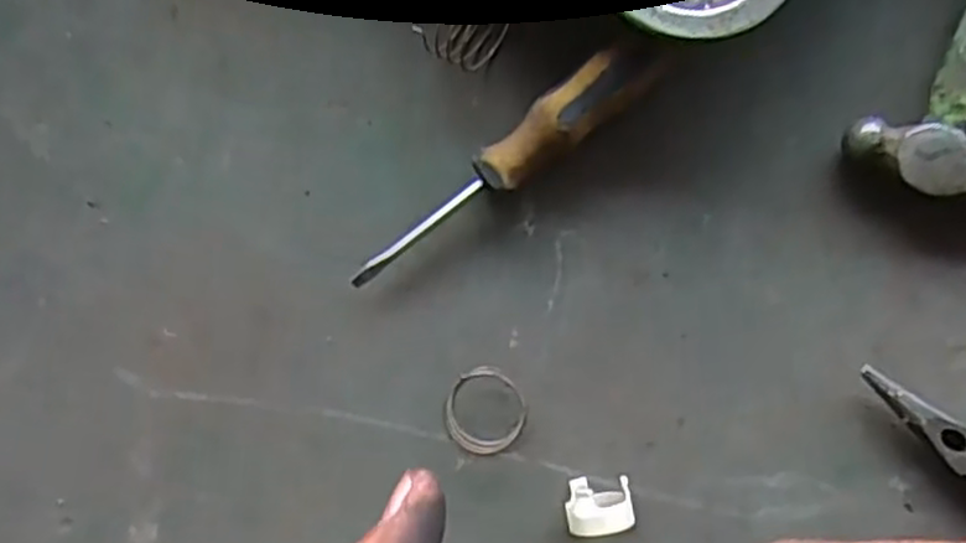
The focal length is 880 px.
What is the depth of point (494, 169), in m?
0.359
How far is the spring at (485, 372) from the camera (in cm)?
37.6
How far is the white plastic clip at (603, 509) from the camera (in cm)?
36.7
